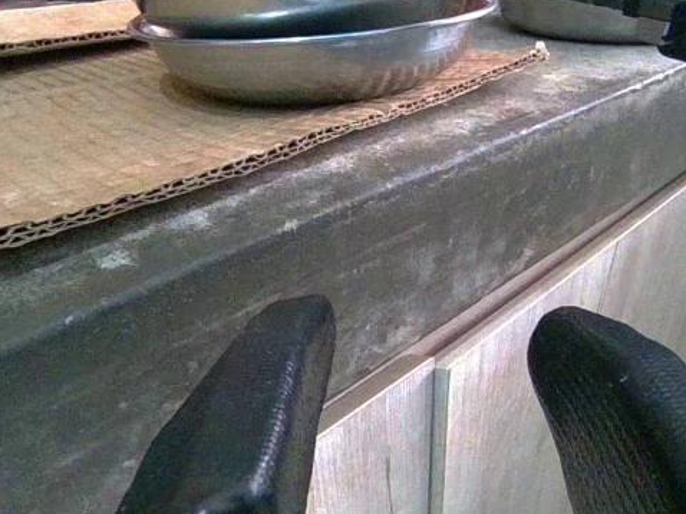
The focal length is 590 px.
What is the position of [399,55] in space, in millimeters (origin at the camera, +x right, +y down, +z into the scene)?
(21, -73, 212)

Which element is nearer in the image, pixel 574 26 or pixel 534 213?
pixel 534 213

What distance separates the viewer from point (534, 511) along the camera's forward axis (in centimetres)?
43.8

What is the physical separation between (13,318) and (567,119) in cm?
21.3

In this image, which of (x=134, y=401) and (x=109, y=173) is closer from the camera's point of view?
(x=134, y=401)

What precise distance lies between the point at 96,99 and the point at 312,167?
0.121 meters

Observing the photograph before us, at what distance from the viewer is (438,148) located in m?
0.207

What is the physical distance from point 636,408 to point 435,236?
14.8 cm

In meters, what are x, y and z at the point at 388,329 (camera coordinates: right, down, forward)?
(0.017, 0.027, 0.214)

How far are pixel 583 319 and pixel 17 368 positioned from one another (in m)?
0.113

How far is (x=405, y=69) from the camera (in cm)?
22.2

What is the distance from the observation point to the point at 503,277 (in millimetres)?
262

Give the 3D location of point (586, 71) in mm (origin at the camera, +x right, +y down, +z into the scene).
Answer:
(131, -100, 306)

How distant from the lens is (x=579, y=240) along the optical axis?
31.6cm

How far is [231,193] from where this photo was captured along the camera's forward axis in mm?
175

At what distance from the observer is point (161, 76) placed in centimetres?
28.3

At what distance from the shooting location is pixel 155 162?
180 millimetres

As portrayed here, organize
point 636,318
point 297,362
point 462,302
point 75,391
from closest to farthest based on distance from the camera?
point 297,362 → point 75,391 → point 462,302 → point 636,318

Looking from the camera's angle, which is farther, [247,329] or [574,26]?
[574,26]

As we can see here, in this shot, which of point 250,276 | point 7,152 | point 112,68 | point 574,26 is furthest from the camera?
point 574,26

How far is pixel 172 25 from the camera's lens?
21.9 cm

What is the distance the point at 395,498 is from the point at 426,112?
182 mm

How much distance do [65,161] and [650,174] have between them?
322 millimetres
